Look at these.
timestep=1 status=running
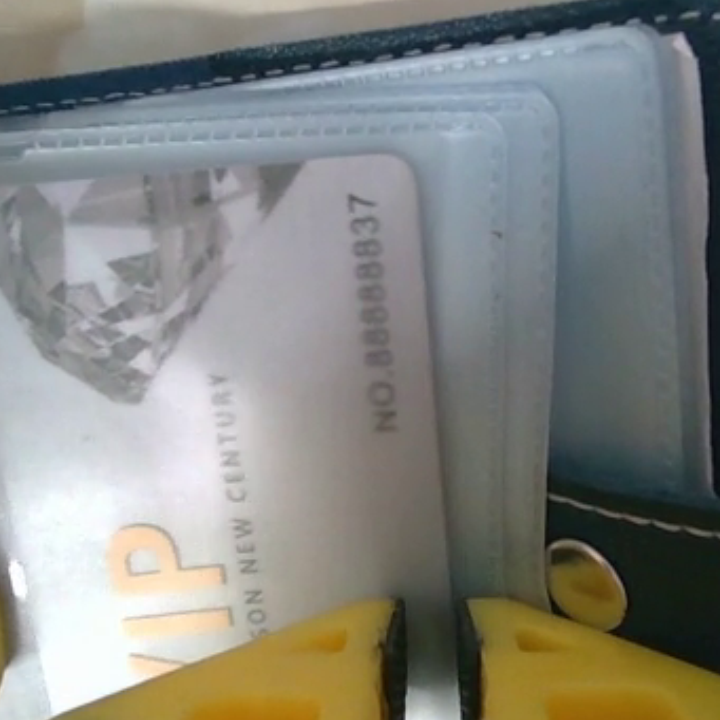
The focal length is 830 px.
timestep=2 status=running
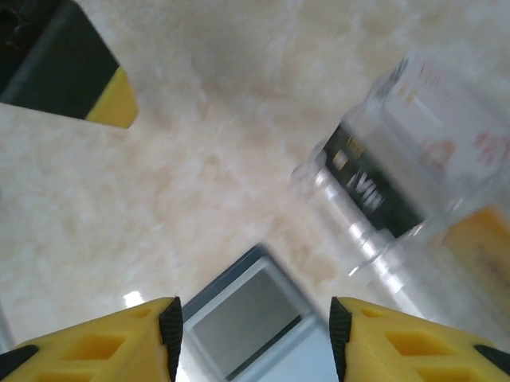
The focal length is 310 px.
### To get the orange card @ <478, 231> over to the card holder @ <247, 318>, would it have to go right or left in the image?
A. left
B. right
A

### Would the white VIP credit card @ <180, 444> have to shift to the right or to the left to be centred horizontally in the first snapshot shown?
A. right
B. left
A

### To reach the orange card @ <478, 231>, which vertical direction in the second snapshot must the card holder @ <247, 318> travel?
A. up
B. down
A

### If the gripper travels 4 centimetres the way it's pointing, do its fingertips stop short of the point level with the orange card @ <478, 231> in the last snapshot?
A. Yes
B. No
A

